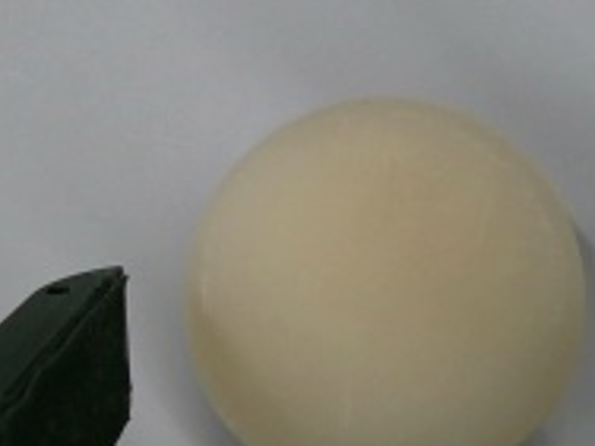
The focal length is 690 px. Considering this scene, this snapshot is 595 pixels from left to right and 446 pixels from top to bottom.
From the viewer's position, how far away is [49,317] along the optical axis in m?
0.077

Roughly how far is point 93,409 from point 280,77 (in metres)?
0.094

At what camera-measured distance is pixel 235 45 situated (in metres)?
0.155

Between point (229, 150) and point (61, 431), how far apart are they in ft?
0.289

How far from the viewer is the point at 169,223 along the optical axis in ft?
0.481

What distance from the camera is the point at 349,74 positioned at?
0.497 feet

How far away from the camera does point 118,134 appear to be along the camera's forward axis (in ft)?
0.501

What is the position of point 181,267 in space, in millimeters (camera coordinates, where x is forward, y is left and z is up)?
(144, 24, -9)

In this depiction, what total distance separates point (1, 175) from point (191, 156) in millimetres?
42

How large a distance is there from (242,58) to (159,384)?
2.86 inches

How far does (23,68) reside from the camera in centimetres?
15.9

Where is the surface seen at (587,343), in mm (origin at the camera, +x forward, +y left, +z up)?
(133, -57, -24)

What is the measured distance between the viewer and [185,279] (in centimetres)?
14.3

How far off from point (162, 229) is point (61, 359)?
7.6 cm

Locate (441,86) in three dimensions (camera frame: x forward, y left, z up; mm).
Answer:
(149, -31, 29)

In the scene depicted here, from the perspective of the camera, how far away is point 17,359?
0.068 metres

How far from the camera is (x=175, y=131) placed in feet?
0.497

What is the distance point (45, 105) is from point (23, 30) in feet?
0.066
